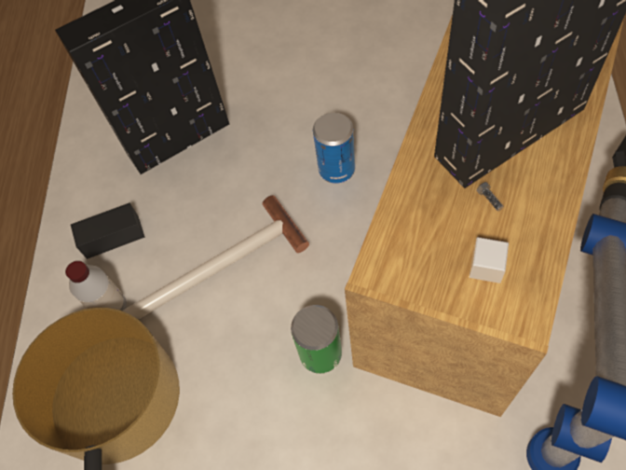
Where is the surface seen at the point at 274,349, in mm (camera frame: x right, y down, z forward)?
(-60, 177, 1038)

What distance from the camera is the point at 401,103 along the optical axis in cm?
124.0

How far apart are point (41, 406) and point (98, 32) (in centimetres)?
54.2

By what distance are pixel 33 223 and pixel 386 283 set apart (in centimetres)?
162.3

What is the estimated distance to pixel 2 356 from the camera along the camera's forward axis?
1.879 metres

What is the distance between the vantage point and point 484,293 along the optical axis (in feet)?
2.402

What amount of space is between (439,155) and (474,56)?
0.197m

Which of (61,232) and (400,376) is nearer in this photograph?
(400,376)

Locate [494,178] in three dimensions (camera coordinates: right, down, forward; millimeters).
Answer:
(221, -69, 800)

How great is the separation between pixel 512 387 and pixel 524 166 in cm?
27.7

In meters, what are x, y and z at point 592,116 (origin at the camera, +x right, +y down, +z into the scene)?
(0.357, -0.152, 0.831)

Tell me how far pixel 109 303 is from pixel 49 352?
0.109 m

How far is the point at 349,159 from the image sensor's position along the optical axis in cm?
112.0

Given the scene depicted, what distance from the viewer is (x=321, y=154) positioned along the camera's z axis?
1099 millimetres

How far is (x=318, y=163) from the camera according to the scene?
3.763 feet

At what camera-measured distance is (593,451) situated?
0.757m

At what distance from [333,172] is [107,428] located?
0.535m

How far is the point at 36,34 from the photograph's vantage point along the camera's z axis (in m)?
2.449

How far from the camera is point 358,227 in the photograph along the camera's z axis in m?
1.126
